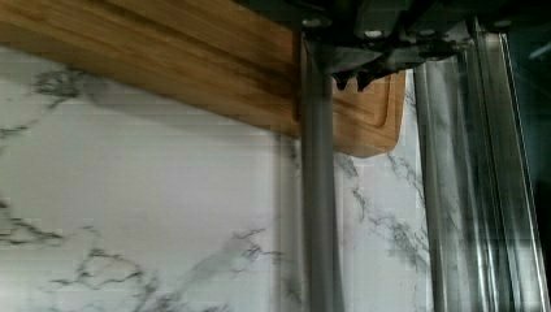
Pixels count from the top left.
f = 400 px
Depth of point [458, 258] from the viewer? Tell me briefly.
Estimated at 30.2 centimeters.
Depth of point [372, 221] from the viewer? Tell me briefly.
Estimated at 26.3 centimeters.
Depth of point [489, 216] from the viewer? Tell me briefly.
Estimated at 31.0 centimeters.
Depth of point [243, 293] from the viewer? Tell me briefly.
Estimated at 19.5 centimeters.
